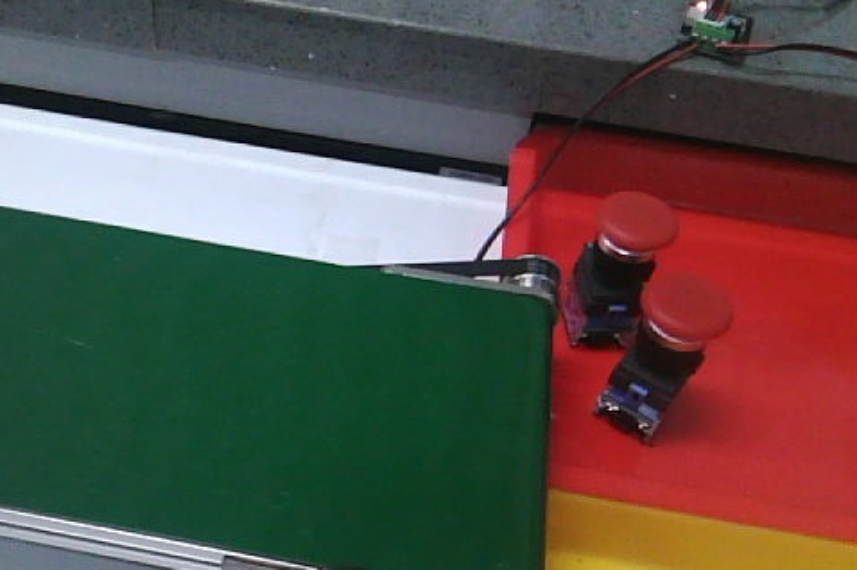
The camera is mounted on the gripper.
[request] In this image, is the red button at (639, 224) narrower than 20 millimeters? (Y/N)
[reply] N
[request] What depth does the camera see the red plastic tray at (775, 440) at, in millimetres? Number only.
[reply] 429
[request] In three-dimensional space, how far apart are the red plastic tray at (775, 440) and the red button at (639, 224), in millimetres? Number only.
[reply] 125
